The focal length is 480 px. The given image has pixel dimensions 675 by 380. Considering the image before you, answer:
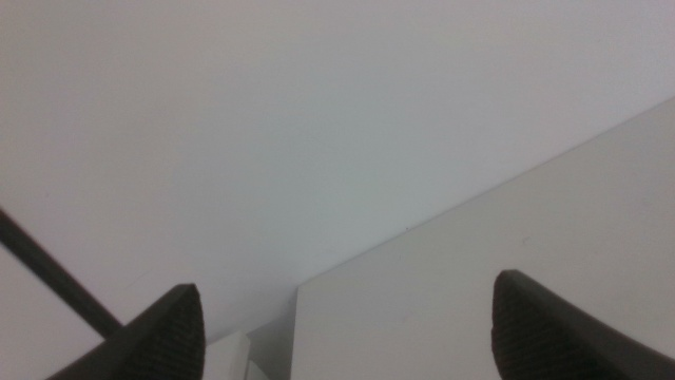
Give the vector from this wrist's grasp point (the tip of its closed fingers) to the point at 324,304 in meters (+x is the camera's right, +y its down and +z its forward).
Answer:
(-0.021, 0.122, 0.520)

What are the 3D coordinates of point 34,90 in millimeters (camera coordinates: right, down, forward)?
(-355, -117, 563)

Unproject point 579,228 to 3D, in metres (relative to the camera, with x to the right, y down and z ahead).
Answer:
(0.254, 0.040, 0.504)

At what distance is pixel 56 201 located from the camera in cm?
62.6

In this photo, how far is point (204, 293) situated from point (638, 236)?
550 mm

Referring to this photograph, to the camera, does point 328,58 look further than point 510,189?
No

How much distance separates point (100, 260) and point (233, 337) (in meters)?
0.214

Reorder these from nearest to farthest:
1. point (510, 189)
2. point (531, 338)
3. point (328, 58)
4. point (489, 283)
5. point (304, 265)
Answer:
point (531, 338)
point (489, 283)
point (328, 58)
point (510, 189)
point (304, 265)

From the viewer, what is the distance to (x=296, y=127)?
593mm

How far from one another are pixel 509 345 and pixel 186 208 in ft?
1.902

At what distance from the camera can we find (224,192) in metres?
0.628

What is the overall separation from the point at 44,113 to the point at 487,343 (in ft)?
1.834

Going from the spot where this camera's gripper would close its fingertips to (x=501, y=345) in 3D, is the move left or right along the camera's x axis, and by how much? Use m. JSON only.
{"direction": "right", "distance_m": 0.035}

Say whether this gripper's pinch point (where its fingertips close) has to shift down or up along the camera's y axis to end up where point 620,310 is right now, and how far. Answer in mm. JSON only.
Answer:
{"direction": "down", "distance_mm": 70}

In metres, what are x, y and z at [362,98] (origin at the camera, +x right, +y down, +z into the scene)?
(0.031, -0.111, 0.580)

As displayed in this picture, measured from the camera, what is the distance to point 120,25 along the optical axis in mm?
535

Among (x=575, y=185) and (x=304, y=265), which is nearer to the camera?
(x=575, y=185)

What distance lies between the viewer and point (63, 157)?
60.1 cm

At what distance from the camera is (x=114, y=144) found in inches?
23.43

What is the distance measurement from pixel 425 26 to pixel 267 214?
31.0 centimetres

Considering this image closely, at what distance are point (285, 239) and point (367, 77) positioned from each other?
0.248m

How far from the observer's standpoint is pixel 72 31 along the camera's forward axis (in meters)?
0.536

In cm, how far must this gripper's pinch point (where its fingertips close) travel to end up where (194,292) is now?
3.9

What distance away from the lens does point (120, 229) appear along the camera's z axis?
64.8 centimetres

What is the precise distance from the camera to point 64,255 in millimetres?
663

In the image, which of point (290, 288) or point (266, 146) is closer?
point (266, 146)

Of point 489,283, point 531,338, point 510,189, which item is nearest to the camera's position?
point 531,338
